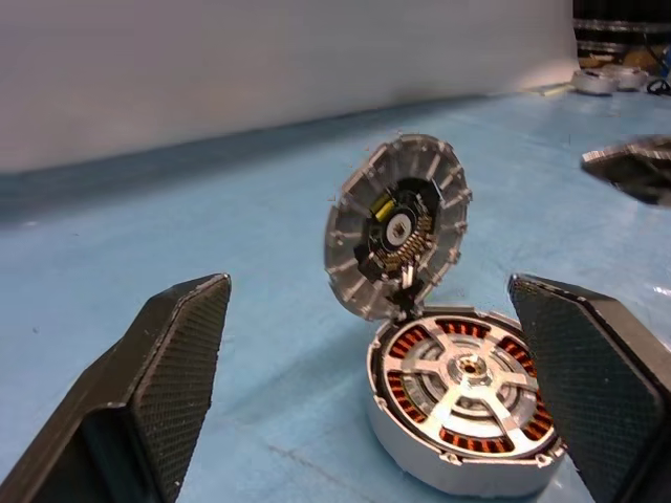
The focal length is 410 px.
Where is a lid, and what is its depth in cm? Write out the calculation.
Position in the image: (396, 219)
Endpoints: (337, 298), (455, 156)
Size in the image = √((455 − 337)² + (298 − 156)²) = 185 px
Physical size ≈ 9.1 cm
Depth = focal length × physical size / size in the image = 410 × 9.1 / 185 = 20.2 cm
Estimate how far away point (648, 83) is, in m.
0.954
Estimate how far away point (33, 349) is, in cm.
24.6
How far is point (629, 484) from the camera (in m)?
0.063
